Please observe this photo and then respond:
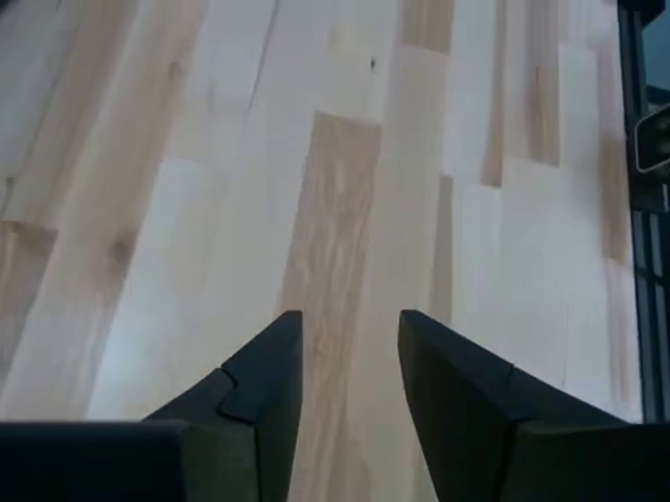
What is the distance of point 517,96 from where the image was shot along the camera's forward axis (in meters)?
0.34

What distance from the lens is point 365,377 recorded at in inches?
10.18

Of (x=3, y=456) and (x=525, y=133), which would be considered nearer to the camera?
(x=3, y=456)

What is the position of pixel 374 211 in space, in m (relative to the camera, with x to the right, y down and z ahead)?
(0.025, -0.025, 0.290)

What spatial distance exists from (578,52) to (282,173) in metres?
0.26

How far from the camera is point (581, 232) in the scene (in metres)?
0.32

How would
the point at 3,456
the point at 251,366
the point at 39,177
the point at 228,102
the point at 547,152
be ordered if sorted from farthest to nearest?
the point at 547,152, the point at 228,102, the point at 39,177, the point at 251,366, the point at 3,456

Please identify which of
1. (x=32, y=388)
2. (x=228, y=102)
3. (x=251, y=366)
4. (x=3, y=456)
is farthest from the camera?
(x=228, y=102)

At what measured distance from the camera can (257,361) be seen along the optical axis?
0.08m

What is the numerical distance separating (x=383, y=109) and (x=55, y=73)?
0.700ft

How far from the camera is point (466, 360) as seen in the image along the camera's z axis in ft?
0.26

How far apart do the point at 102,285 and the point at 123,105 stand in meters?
0.12

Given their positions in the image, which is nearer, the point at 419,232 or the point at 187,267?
the point at 187,267

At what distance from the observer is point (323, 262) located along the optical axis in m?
0.27

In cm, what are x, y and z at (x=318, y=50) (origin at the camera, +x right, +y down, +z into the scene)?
(-1.2, -14.1, 31.8)

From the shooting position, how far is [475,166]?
1.033 feet

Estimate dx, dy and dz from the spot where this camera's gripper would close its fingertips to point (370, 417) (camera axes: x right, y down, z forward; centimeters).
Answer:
(1.5, 7.3, 14.3)

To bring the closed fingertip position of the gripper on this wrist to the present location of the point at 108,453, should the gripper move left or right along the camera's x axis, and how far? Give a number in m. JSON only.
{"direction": "left", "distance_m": 0.023}

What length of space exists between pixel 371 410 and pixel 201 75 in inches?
9.29

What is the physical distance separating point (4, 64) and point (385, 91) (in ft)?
0.81

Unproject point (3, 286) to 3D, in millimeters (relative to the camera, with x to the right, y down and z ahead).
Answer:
(-180, 19, 234)

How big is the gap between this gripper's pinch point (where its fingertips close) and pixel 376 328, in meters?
0.16

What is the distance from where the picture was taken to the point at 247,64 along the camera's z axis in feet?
1.00

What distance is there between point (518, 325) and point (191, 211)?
0.699ft

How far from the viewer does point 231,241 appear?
0.873 ft

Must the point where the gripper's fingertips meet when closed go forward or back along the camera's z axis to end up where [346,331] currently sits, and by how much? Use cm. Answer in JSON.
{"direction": "forward", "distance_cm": 15.5}

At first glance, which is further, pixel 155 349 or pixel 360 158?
pixel 360 158
